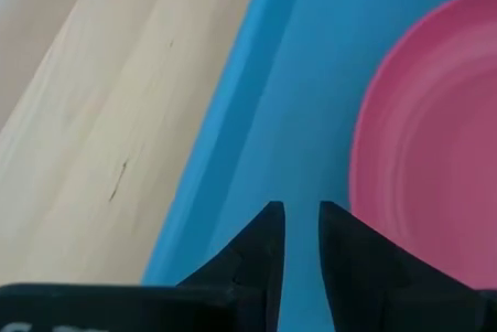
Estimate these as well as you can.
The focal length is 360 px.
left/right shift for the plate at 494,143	right: 121 mm
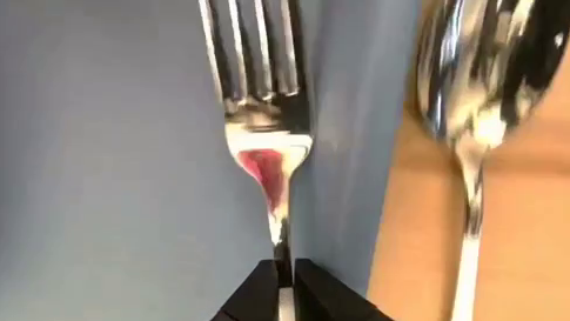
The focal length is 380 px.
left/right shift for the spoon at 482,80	right: 47 mm
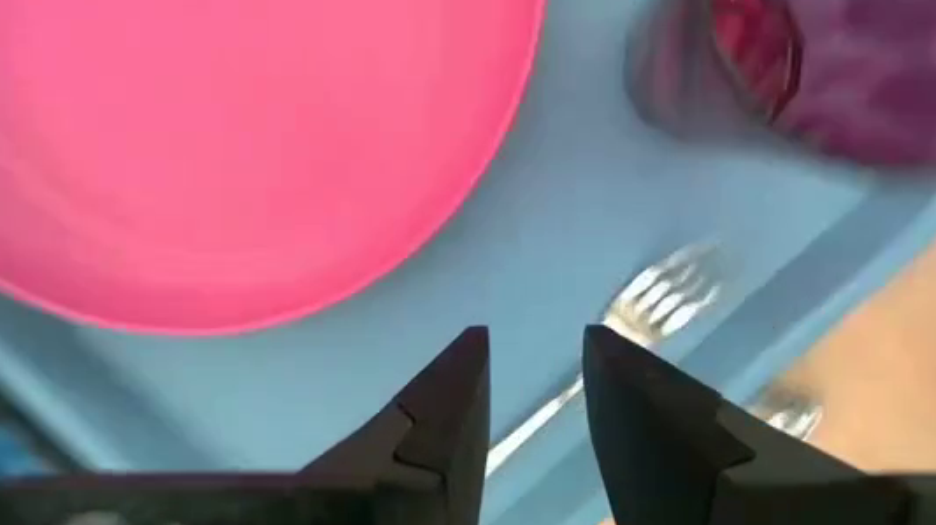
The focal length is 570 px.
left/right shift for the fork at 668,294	right: 60 mm
